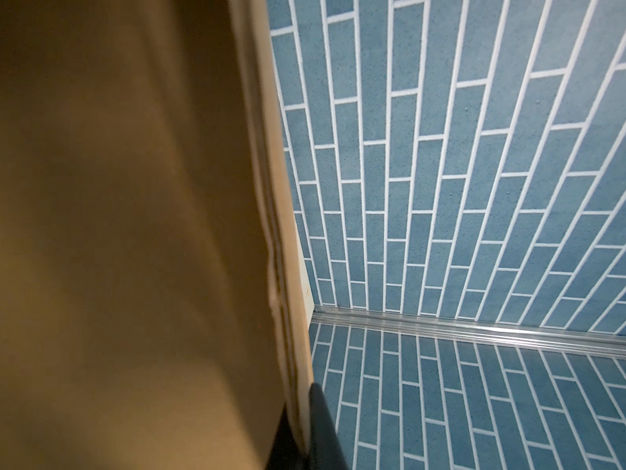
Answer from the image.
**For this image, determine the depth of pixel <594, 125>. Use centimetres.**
Around 36.6 centimetres.

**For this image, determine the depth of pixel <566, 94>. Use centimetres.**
The camera is 35.4 centimetres from pixel <566, 94>.

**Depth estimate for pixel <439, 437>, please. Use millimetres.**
498 millimetres.

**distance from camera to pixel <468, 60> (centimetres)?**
The camera is 35.5 centimetres from pixel <468, 60>.

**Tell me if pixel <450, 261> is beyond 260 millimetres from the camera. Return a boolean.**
true

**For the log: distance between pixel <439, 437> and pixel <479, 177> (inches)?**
Around 17.6 inches, point to point.

